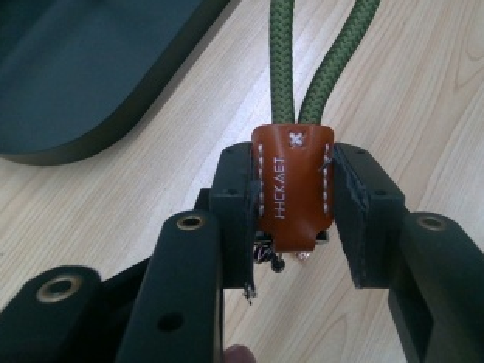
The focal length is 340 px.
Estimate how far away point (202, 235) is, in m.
0.071
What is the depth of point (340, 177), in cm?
9.6
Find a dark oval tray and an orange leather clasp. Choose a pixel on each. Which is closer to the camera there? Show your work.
Dark oval tray: at (62, 59), depth ≈ 24.6 cm
Orange leather clasp: at (292, 146), depth ≈ 9.9 cm
Depths: 9.9 < 24.6
Answer: orange leather clasp
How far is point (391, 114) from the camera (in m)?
0.239
